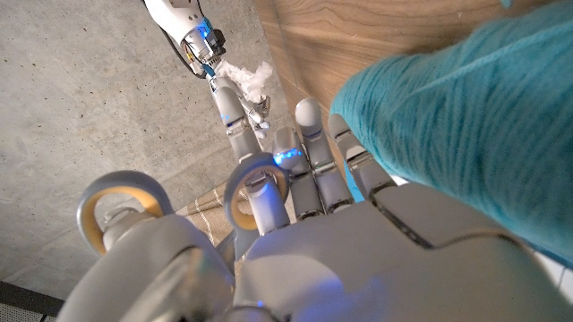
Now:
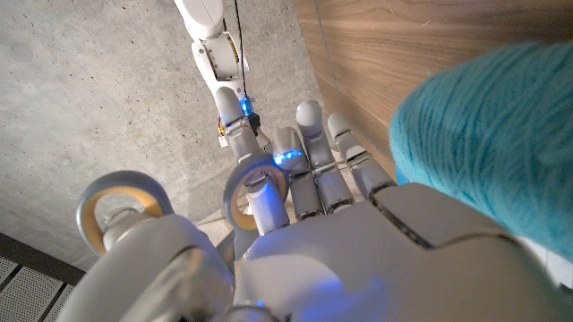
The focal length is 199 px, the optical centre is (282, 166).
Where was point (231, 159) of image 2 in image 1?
[197, 155]
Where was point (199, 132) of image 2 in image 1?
[162, 127]
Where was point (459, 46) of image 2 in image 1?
[375, 54]
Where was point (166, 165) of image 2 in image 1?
[125, 161]
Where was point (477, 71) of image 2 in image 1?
[372, 71]
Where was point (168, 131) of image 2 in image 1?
[127, 125]
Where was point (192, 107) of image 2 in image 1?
[154, 101]
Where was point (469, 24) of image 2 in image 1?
[378, 40]
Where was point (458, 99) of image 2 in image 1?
[361, 89]
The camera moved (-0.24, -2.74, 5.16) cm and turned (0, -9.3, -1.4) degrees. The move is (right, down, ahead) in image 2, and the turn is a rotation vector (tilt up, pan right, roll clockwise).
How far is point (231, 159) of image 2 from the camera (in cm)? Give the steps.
In image 1: (197, 155)
Lens distortion: small
Without the rotation = (197, 155) rotated by (0, 9.3, 1.4) degrees = (233, 154)
Disparity in y = 154 - 159 = -5 px, too small to triangulate
Depth ≈ 93.2 cm
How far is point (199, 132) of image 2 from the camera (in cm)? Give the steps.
In image 1: (162, 127)
Lens distortion: small
Without the rotation = (162, 127) rotated by (0, 9.3, 1.4) degrees = (203, 128)
Disparity in x = 203 - 199 = 4 px, too small to triangulate
Depth ≈ 83.7 cm
